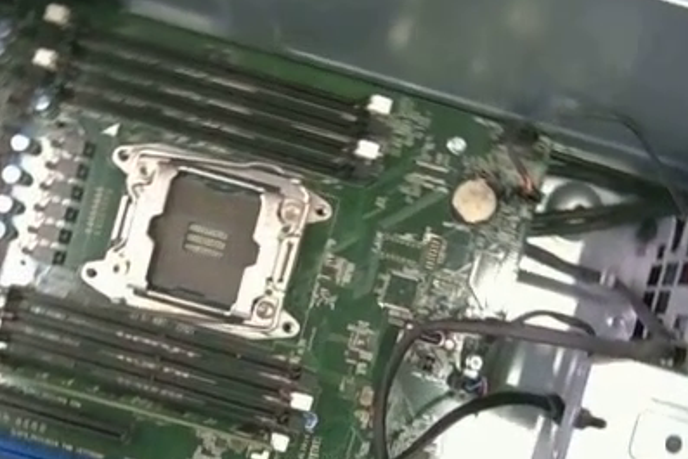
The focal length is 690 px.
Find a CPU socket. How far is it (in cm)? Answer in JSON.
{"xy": [207, 234], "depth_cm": 31.3}
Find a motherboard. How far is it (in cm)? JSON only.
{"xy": [153, 258], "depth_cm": 31.2}
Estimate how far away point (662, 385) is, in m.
0.24
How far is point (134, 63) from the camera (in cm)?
31.2
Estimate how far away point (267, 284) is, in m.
0.31
